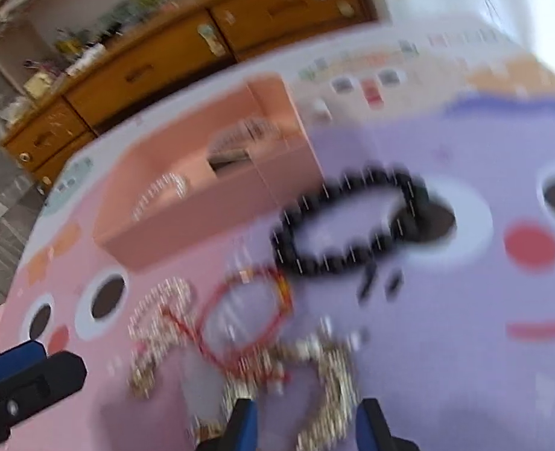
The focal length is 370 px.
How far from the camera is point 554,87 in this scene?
0.813 ft

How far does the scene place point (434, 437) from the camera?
13.0 centimetres

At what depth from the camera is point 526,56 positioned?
0.956 feet

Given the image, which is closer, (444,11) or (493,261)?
(493,261)

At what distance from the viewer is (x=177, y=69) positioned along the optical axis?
0.908m

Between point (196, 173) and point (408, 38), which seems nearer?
point (196, 173)

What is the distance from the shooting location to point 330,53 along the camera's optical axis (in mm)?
410

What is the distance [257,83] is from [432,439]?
301mm

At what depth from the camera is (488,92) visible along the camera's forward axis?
10.56 inches

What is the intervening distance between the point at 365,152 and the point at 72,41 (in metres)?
1.499

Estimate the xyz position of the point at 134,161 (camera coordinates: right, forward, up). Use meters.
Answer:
(-0.139, 0.342, 0.068)

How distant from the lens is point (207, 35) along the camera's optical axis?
2.746 ft

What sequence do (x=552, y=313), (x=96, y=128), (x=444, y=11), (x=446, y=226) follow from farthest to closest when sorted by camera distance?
1. (x=96, y=128)
2. (x=444, y=11)
3. (x=446, y=226)
4. (x=552, y=313)

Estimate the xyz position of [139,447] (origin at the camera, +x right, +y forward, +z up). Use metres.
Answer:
(-0.089, 0.183, -0.129)

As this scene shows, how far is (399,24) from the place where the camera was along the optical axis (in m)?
0.420

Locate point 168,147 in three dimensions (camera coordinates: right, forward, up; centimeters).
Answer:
(-10.6, 34.7, 8.0)

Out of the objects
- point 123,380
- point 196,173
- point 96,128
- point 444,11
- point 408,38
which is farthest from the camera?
point 96,128

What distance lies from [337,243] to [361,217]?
23 millimetres

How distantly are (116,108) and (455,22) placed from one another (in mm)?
910

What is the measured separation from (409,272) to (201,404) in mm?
138

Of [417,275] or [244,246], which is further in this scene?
[244,246]

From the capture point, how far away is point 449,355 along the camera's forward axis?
0.499 ft

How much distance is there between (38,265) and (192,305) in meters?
0.285
